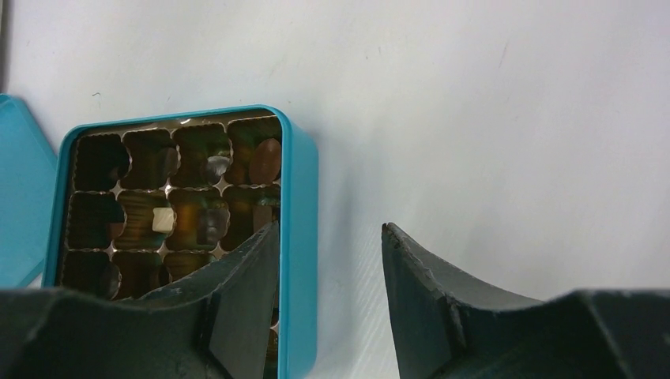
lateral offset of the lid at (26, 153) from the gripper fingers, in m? 0.305 m to the left.
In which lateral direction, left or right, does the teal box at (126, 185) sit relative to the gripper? Left.
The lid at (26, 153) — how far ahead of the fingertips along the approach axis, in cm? 16.1 cm.
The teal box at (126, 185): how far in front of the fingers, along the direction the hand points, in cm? 7.9 cm.
